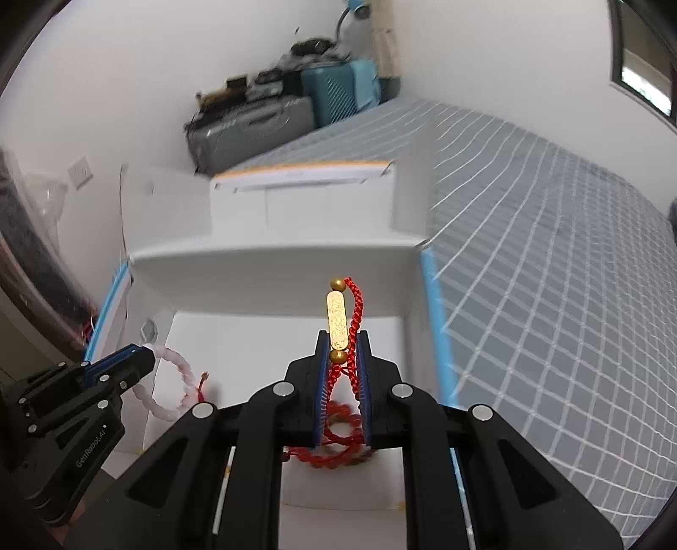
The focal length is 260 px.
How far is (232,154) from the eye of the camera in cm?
70.0

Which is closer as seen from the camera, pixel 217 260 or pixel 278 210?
pixel 217 260

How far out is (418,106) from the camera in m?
0.91

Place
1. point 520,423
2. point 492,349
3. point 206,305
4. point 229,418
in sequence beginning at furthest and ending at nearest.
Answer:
point 206,305 → point 492,349 → point 520,423 → point 229,418

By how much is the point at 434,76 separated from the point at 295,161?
2.701ft

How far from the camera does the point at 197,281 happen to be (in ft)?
0.85

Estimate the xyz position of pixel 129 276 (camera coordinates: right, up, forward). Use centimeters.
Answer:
(-25.7, -0.1, 23.1)

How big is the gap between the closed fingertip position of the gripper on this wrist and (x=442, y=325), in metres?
0.08

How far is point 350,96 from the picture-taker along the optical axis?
34.90 inches

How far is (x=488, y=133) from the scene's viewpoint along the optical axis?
0.74m

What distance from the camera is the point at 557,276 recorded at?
343 millimetres

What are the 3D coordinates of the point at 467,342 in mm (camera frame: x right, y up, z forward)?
(143, -79, 276)

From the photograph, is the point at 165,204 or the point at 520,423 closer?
the point at 520,423

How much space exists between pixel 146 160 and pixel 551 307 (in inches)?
46.85

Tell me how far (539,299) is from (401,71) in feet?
3.93

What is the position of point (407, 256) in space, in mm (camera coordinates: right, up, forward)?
(53, 16, 219)

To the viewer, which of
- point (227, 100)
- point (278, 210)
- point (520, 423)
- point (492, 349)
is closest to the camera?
point (520, 423)

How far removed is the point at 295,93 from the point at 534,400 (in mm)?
1128

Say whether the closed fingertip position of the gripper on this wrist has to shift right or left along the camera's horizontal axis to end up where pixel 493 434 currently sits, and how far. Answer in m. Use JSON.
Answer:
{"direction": "right", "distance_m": 0.037}

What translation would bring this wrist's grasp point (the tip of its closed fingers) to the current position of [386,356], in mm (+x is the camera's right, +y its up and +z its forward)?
(43, -51, 143)

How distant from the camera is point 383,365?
0.09 metres

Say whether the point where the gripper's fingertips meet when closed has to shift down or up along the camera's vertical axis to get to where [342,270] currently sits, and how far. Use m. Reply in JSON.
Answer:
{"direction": "up", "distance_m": 0.042}

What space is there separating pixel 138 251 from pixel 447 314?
0.40m

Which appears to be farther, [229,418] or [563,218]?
[563,218]

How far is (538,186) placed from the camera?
0.56 m

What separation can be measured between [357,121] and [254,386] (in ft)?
3.04

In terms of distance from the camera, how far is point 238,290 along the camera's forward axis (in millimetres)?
270
